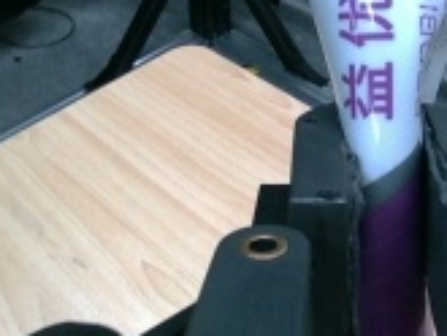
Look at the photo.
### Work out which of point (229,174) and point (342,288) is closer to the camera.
That's point (342,288).

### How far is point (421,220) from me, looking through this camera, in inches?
3.6 in.

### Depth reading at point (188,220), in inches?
About 15.8 in.

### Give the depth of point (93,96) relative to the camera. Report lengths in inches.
The camera is 19.6 in from point (93,96).

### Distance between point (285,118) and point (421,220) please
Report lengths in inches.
15.0 in or so.

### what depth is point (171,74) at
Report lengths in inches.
It's about 20.3 in away.

